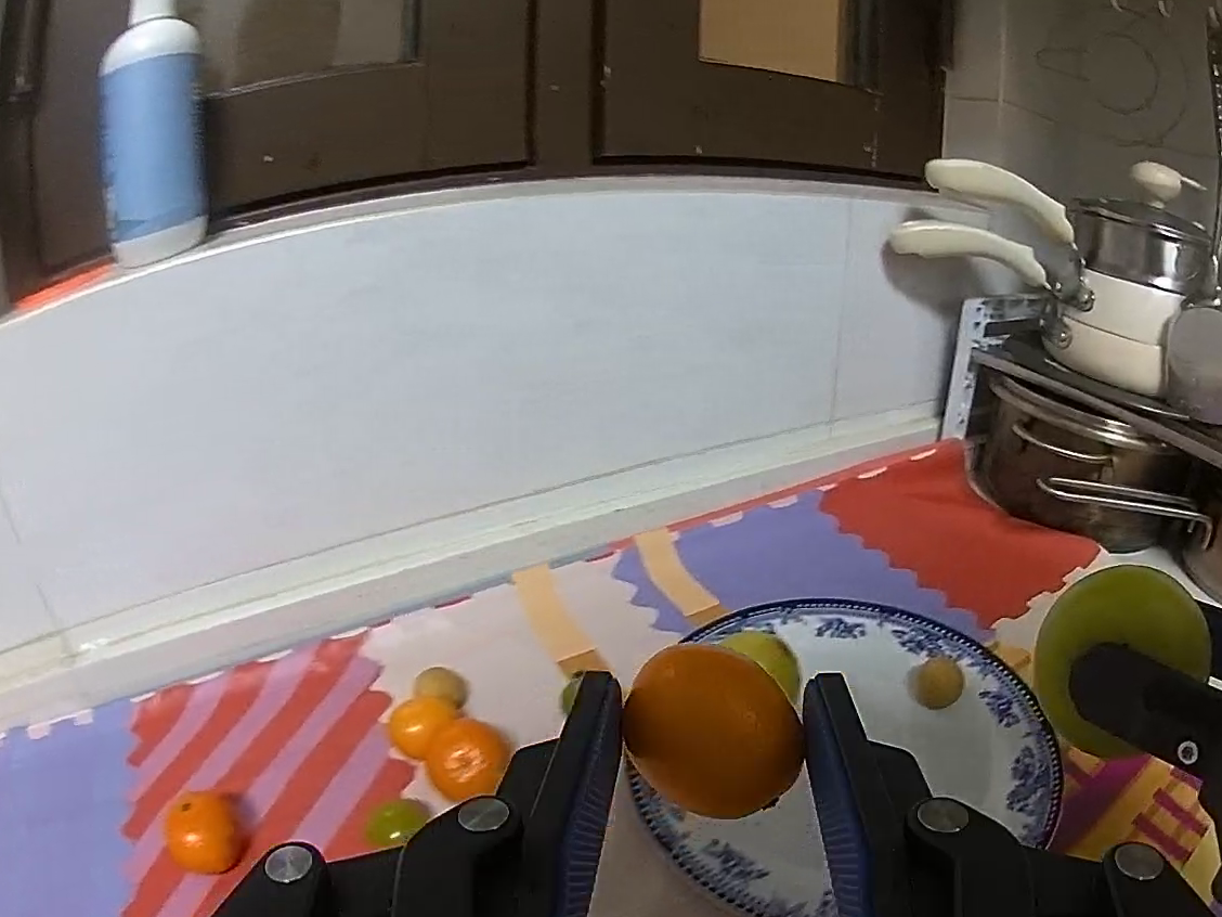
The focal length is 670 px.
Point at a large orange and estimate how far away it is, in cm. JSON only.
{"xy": [710, 726], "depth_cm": 11.0}
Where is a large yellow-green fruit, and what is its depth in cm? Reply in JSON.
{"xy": [1131, 605], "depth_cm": 13.7}
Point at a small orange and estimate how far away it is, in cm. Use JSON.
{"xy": [469, 751], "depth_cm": 26.7}
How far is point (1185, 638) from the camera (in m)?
0.13
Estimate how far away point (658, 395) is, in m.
0.43
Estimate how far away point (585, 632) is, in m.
0.39
